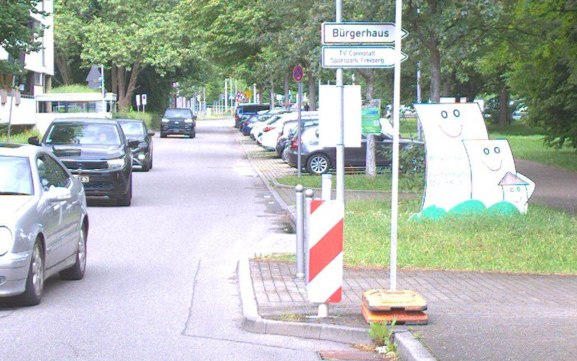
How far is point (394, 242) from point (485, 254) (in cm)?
128

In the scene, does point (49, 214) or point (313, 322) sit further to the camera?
point (49, 214)

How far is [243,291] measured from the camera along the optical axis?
56.3 feet

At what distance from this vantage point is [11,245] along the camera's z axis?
15.4 m

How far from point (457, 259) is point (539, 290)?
9.71ft

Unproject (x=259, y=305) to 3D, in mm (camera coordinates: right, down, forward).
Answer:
(-244, 1044, 15649)

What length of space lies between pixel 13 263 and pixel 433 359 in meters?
5.07

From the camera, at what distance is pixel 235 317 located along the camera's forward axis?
581 inches

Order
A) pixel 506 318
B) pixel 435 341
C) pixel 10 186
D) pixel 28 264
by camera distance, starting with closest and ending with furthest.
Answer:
pixel 435 341 → pixel 506 318 → pixel 28 264 → pixel 10 186

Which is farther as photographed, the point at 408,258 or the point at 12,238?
the point at 408,258

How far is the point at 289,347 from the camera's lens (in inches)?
514

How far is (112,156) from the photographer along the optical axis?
112 feet

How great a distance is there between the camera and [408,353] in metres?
12.4

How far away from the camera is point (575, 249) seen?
891 inches

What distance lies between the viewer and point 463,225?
81.8 feet

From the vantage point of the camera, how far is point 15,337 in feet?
43.6

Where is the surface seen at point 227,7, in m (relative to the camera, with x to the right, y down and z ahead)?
(-2.27, -6.38, 69.04)

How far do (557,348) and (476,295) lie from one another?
507 centimetres

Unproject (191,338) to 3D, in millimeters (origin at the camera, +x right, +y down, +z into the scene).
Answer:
(-710, 1144, 13538)

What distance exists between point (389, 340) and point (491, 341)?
2.45 feet

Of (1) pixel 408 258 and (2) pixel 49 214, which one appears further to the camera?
(1) pixel 408 258

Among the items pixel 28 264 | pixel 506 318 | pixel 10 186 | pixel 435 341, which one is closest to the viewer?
pixel 435 341

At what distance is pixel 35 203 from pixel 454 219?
11.5m
